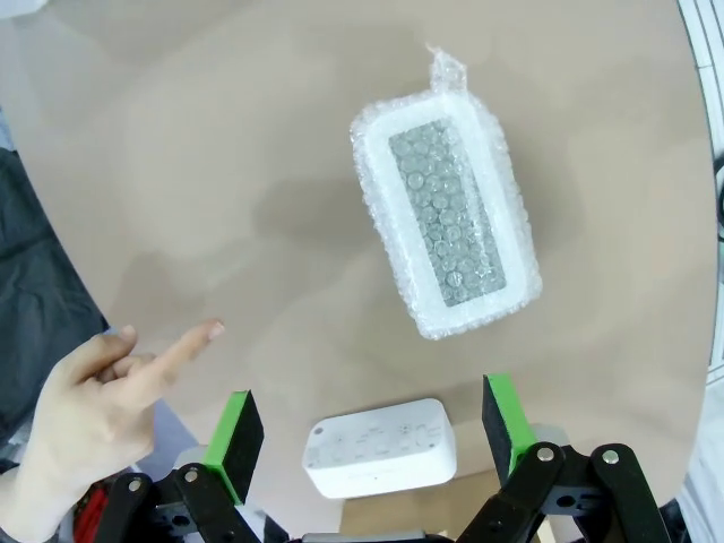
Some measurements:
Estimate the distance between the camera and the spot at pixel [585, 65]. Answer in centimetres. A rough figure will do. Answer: 23
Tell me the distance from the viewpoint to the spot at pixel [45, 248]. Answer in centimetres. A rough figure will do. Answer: 41
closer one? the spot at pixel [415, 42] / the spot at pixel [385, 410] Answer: spot at pixel [415, 42]
